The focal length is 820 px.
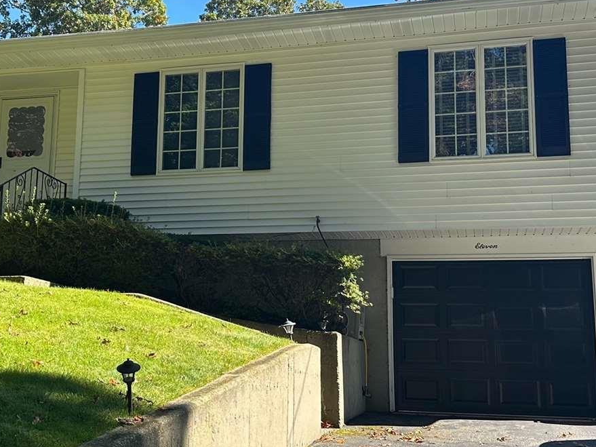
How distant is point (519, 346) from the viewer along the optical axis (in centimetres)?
1195

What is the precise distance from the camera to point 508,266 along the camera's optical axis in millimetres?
12184

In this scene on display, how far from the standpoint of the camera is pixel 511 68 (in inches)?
463

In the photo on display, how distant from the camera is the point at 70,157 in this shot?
13.4 m

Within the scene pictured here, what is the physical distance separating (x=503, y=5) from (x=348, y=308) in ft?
14.7

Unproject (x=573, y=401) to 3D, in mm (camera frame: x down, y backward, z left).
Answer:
(2460, -11766, -3761)

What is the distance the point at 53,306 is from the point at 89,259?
110 inches

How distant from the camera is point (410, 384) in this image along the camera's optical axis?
39.6 feet

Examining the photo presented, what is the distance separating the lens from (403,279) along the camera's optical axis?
12.4m

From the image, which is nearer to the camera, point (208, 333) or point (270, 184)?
point (208, 333)

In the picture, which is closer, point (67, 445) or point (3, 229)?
point (67, 445)

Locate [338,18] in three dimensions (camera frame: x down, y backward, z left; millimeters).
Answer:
(-2874, -11536, -549)

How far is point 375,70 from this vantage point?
12130mm

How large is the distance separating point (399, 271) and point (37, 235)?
5307 mm

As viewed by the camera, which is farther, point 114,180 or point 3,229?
point 114,180

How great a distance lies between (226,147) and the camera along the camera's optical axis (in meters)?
12.5

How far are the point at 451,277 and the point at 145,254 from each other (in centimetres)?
457

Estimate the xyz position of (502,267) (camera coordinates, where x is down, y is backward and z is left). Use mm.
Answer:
(636, -12214, -2921)

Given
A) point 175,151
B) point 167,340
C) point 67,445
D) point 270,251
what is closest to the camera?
point 67,445

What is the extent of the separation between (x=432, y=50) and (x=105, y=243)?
213 inches

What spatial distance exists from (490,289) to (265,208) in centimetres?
345

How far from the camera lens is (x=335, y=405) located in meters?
9.75

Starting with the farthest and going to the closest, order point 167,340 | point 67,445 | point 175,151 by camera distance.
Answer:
1. point 175,151
2. point 167,340
3. point 67,445
